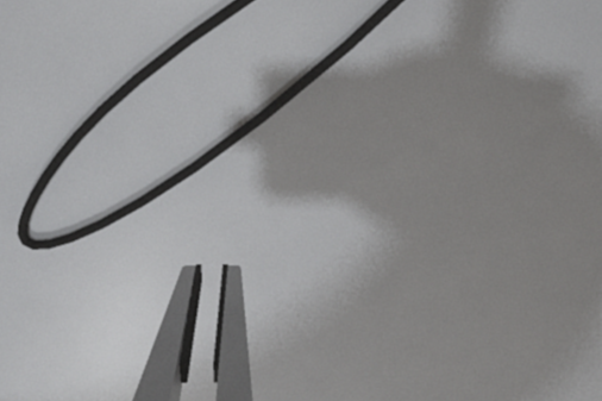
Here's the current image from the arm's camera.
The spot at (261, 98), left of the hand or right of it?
Right.
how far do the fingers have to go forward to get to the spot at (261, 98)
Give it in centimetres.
16.7 cm.
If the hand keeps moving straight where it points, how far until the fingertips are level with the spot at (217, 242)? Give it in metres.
0.168 m.
